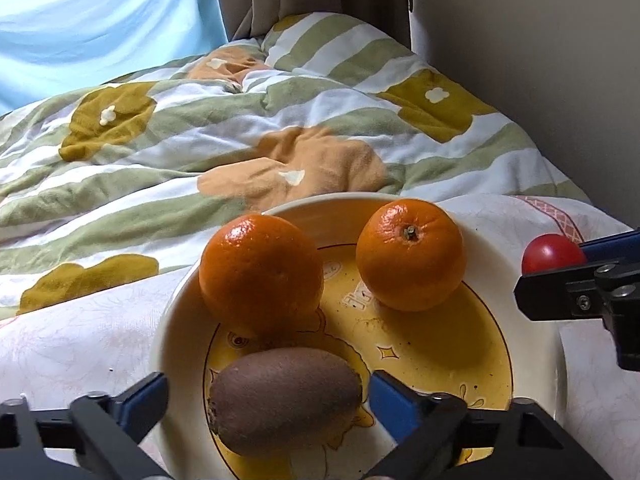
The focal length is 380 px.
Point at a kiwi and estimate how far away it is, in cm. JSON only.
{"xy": [274, 400], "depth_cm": 14.6}
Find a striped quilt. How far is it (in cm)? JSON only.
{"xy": [84, 190], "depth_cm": 61.6}
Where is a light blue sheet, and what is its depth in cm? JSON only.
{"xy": [75, 14], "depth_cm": 90.0}
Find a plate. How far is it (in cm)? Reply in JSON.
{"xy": [474, 348], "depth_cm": 17.8}
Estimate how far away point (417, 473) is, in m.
0.06
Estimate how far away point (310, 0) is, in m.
0.83
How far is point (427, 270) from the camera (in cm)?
16.9
